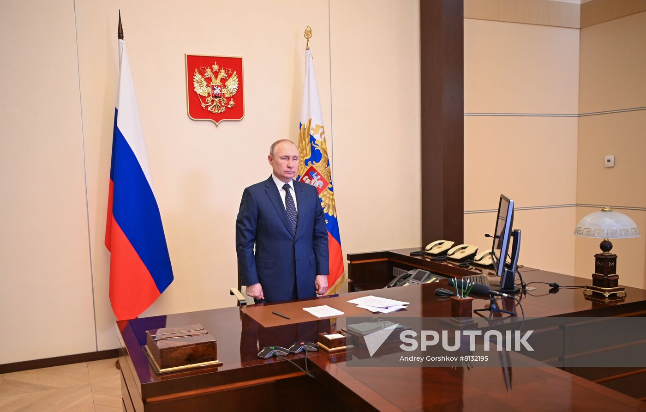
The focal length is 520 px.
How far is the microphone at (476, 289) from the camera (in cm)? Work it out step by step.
Opposite edges: (447, 282), (514, 298)
True size across the line of sight ≈ 36.9 cm
Size in pixels = √((514 − 447)² + (298 − 282)²) = 69 px
Distance from the camera = focal length × true size / size in pixels = 520 × 36.9 / 69 = 278.1 cm
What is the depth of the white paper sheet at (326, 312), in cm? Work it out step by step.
Opposite edges: (302, 308), (344, 313)
True size across the line of sight ≈ 19.7 cm
Size in pixels = √((344 − 302)² + (313 − 308)²) = 42 px
Distance from the camera = focal length × true size / size in pixels = 520 × 19.7 / 42 = 243.9 cm
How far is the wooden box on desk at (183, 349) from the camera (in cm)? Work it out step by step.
Opposite edges: (147, 353), (216, 342)
True size across the line of sight ≈ 24.9 cm
Size in pixels = √((216 − 147)² + (353 − 342)²) = 70 px
Distance from the camera = focal length × true size / size in pixels = 520 × 24.9 / 70 = 185.0 cm
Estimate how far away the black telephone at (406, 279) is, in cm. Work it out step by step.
Opposite edges: (388, 283), (432, 277)
True size across the line of sight ≈ 33.2 cm
Size in pixels = √((432 − 388)² + (283 − 277)²) = 44 px
Distance from the camera = focal length × true size / size in pixels = 520 × 33.2 / 44 = 392.4 cm
